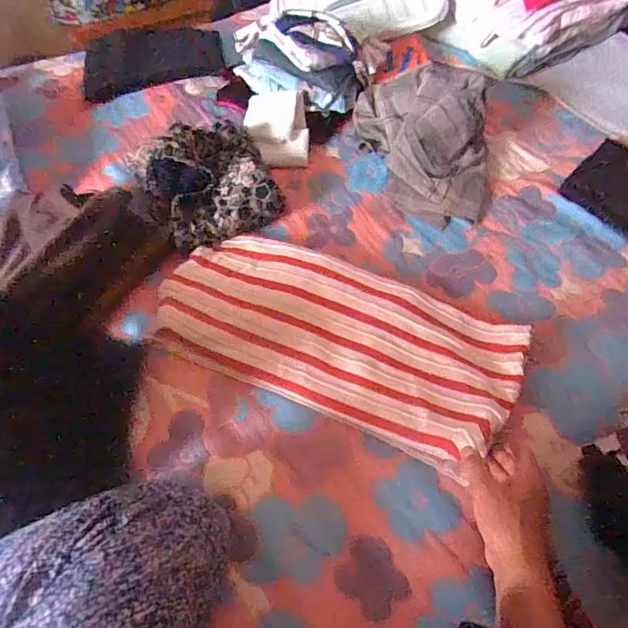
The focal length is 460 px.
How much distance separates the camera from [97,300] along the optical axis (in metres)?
0.607

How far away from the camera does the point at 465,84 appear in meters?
0.752

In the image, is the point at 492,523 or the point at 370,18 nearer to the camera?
the point at 492,523

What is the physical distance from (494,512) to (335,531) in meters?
0.172

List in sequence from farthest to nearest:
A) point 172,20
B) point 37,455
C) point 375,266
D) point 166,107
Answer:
point 172,20
point 166,107
point 375,266
point 37,455

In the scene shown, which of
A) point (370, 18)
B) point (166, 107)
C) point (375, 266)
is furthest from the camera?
point (370, 18)

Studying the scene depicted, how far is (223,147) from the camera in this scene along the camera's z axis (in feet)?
2.456

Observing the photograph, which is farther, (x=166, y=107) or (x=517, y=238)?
(x=166, y=107)

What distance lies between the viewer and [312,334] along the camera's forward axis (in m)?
0.610

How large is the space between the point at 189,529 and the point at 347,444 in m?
0.207

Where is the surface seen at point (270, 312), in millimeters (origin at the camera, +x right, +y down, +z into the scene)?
(-60, -2, 629)

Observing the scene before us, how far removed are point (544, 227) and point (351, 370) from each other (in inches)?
16.14

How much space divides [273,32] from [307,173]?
0.268 meters

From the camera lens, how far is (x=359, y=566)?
478 millimetres

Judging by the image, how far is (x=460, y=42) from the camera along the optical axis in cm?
97.9

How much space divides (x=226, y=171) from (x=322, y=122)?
0.248 metres

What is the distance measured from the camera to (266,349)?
608mm

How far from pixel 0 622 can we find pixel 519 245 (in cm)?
75.4

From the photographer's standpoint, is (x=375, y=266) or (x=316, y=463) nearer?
(x=316, y=463)

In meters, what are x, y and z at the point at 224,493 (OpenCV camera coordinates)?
(-0.099, 0.199, 0.509)

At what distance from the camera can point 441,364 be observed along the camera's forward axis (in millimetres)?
589

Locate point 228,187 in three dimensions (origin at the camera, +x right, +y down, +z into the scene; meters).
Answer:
(-0.132, -0.195, 0.710)

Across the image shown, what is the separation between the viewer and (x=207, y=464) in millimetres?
531
